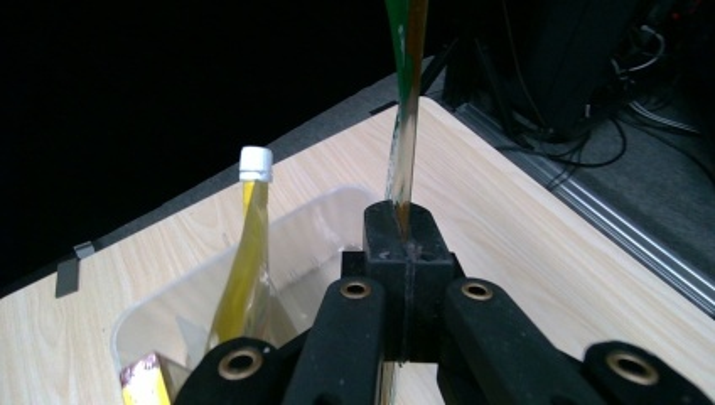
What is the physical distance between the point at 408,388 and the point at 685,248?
124.5 cm

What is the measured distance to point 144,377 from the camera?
0.22 meters

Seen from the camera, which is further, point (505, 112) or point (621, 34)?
point (505, 112)

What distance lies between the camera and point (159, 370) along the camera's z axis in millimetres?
222

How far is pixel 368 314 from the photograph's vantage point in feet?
0.21

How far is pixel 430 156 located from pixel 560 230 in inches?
6.95

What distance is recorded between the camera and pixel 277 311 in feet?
1.20

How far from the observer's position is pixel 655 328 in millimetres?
336

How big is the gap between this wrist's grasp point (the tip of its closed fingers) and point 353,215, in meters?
0.26

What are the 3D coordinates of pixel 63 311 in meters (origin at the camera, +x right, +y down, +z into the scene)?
(-0.310, 0.115, 0.384)

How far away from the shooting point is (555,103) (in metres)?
1.28

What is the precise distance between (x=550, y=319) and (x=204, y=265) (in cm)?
31.9

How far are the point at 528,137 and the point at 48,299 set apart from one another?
1471mm

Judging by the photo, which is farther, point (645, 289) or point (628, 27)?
point (628, 27)

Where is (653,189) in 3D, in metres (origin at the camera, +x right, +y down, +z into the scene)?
(1.016, -0.045, 1.247)

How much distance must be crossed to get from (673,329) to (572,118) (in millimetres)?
1116

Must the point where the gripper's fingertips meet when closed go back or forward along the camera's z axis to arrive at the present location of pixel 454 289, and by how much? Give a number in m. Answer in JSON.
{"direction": "back", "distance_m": 0.040}

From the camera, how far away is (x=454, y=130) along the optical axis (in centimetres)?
50.9

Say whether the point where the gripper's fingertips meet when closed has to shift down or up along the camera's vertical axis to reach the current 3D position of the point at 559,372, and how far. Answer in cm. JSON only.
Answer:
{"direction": "down", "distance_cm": 1.7}

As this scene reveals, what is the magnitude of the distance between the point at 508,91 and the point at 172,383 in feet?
4.74

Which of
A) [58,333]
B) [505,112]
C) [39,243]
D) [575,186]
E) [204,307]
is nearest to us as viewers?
[204,307]

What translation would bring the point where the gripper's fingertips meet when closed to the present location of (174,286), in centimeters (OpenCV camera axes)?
(-15.7, 6.1, 18.4)

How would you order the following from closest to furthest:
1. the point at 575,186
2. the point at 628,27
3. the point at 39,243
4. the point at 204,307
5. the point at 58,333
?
the point at 204,307, the point at 58,333, the point at 39,243, the point at 628,27, the point at 575,186

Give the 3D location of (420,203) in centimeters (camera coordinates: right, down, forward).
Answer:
(7.6, 0.1, 43.9)

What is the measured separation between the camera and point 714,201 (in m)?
1.20

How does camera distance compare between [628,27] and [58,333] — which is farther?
[628,27]

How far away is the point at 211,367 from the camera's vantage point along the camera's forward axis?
0.06 metres
